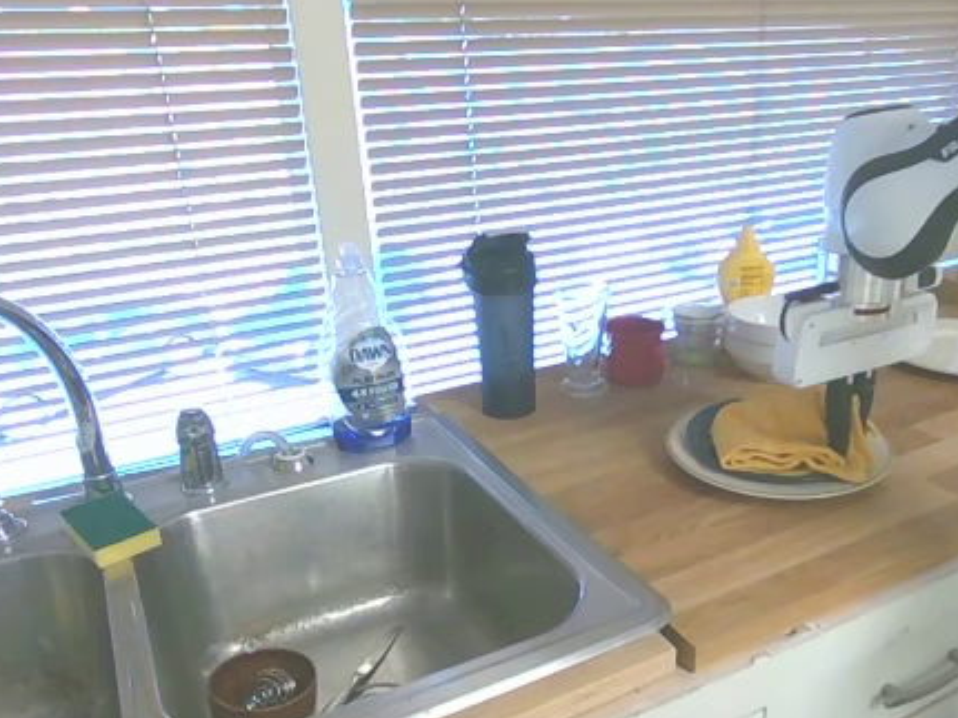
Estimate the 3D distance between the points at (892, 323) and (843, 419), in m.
0.109
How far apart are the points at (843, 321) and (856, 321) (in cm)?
2.2
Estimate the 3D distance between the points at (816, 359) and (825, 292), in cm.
6.5
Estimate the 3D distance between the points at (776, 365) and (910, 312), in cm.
16.4
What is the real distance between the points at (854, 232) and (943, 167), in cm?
8.3
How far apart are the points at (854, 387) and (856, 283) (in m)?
0.121
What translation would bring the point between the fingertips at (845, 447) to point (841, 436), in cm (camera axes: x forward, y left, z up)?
-1.3, 0.9, 1.2
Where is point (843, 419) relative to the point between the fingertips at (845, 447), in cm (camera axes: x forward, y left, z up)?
-2.8, 1.2, 3.1
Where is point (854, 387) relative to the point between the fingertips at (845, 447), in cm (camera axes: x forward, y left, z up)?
-4.1, 0.4, 6.3
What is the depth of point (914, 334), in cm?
92.1
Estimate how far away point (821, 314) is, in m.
0.846
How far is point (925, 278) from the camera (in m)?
0.880
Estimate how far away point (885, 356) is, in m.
0.910
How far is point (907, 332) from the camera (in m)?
0.915
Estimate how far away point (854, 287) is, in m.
0.845
